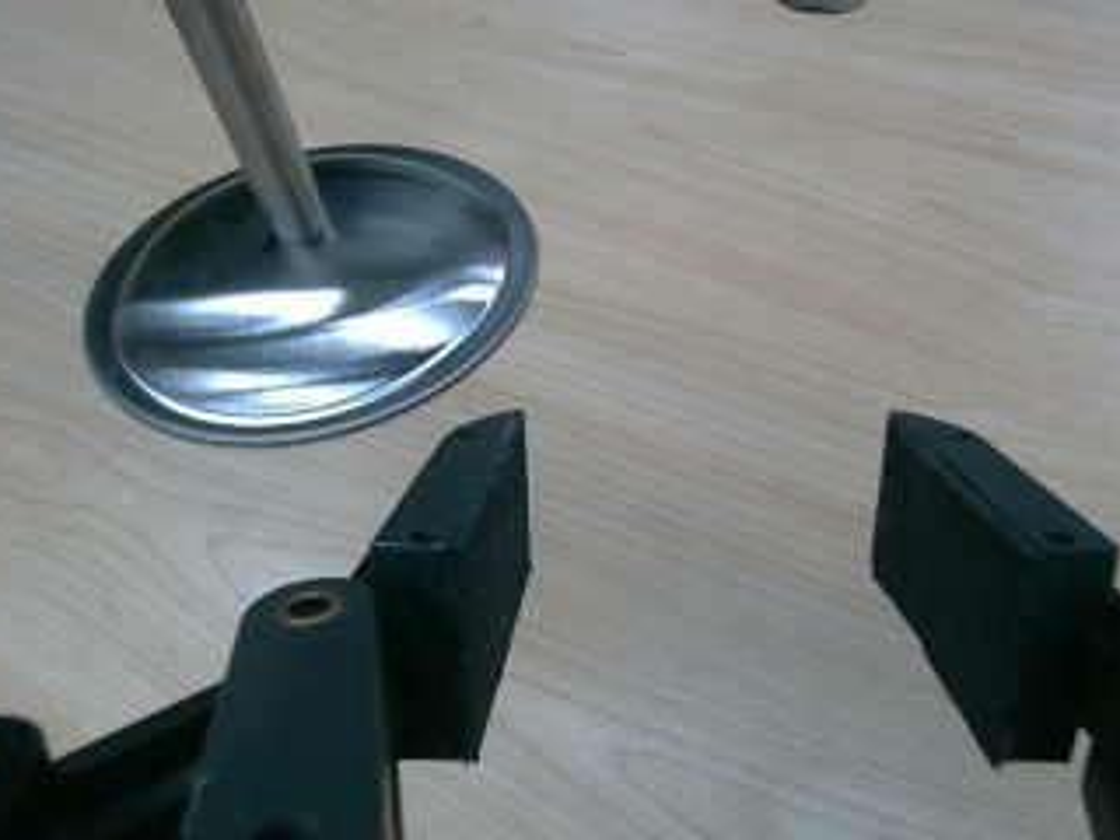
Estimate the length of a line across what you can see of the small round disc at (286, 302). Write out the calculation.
Real size ≈ 14.4 cm
Endpoints: (88, 356), (534, 235)
Apparent size = √((534 - 88)² + (356 - 235)²) = 462 px
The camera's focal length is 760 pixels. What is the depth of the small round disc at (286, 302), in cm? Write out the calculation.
Distance = focal length · real size / apparent size = 760 · 14.4 / 462 = 23.7 cm
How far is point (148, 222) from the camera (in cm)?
27.2
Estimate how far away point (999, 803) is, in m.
0.156
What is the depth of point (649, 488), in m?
0.205
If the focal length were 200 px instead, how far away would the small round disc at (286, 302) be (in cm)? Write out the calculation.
Distance = focal length · real size / apparent size = 200 · 14.4 / 462 = 6.2 cm
